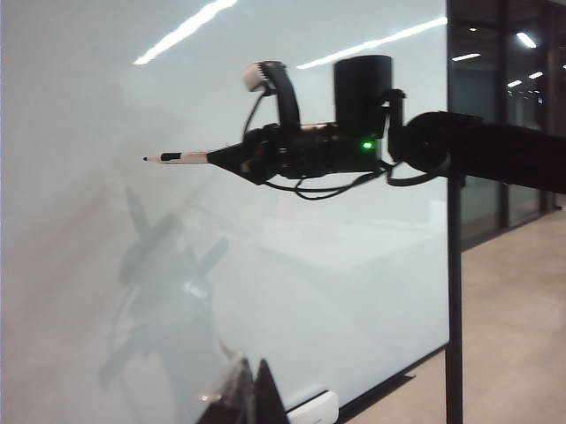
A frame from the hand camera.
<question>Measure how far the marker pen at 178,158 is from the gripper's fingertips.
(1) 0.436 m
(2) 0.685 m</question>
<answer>1</answer>
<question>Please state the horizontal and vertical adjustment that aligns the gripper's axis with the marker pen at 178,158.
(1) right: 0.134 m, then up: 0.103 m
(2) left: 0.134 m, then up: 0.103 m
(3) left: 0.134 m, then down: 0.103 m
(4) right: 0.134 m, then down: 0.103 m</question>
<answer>3</answer>
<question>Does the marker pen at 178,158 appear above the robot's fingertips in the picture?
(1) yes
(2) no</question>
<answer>1</answer>
